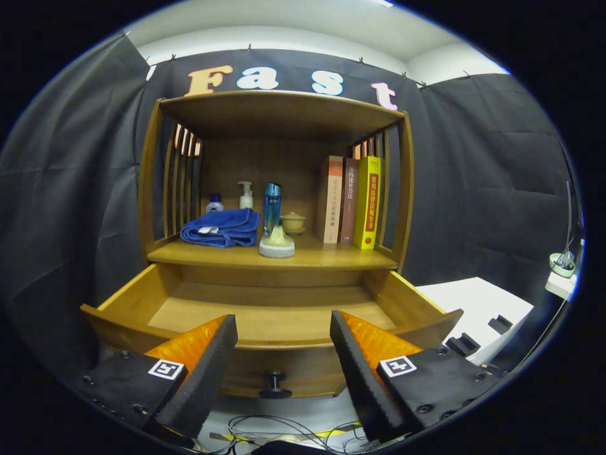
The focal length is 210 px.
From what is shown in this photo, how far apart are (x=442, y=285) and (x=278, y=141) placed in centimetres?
83.4

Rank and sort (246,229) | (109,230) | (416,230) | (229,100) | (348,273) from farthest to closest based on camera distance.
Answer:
(416,230)
(109,230)
(348,273)
(246,229)
(229,100)

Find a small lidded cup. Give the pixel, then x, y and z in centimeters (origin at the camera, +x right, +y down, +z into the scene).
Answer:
(293,222), at (-3.0, -1.9, 64.6)

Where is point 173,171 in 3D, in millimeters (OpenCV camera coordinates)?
(-337, -176, 453)

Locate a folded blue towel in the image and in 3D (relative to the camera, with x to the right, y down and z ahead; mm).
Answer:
[221, 227], at (-195, 0, 472)

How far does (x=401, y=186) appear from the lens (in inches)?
16.55

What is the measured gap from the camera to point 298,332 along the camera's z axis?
342 mm

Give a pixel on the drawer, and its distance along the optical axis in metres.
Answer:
(275,319), 0.376 metres

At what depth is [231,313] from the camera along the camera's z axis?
1.227 ft

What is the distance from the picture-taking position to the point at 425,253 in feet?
3.562

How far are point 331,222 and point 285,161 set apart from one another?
311mm

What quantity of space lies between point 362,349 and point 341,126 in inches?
23.45

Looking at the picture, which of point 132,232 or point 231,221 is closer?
point 231,221

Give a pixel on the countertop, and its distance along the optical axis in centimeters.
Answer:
(326, 258), 43.1 centimeters

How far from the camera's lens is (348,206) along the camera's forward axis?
1.903 feet

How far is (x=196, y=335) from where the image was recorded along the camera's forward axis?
0.098 meters

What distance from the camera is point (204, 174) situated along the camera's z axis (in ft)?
2.159

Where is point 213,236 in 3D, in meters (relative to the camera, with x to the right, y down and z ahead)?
(-0.212, 0.024, 0.456)

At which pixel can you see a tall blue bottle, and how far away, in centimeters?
(272, 207), 66.1 centimeters

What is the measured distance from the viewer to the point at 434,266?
111.7 cm

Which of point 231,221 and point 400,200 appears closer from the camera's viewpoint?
point 400,200

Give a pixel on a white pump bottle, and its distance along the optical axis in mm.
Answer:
[245, 194], 661 mm

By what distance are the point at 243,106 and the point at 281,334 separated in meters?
0.562
